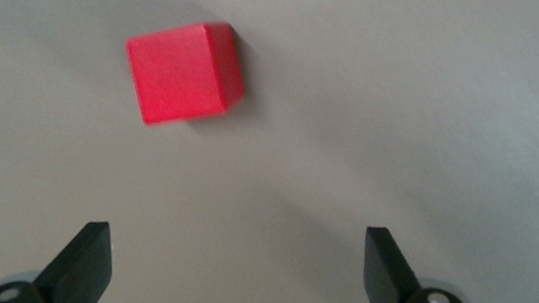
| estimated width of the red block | 2.5 inches |
